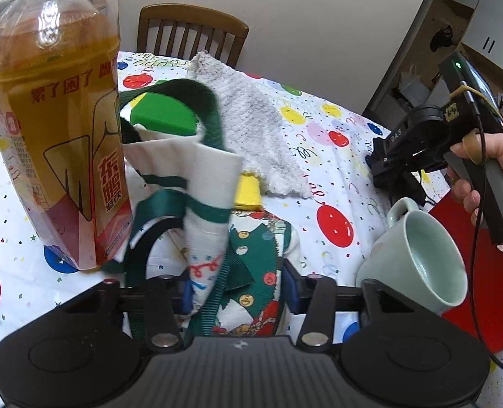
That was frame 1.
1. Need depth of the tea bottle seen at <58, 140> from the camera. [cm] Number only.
7.7
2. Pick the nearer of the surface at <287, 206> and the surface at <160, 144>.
surface at <160, 144>
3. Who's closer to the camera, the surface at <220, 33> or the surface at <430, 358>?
surface at <430, 358>
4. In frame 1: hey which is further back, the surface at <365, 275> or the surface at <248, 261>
surface at <365, 275>
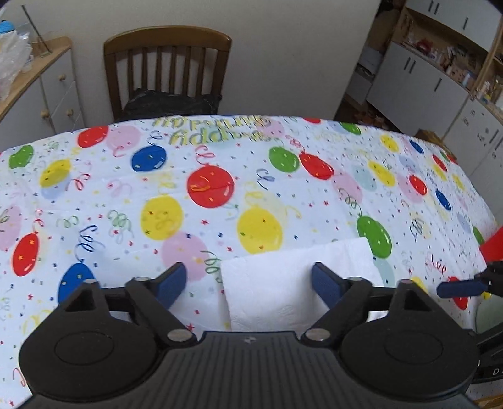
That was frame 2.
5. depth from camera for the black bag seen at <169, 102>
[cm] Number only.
74.0
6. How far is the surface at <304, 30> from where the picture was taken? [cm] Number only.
77.1
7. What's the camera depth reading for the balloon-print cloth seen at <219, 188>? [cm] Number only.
22.0
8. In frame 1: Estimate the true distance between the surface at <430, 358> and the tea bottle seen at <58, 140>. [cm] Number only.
14.0
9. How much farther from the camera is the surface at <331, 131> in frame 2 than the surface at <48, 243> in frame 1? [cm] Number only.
21.3
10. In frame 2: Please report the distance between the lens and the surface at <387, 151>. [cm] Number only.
34.7
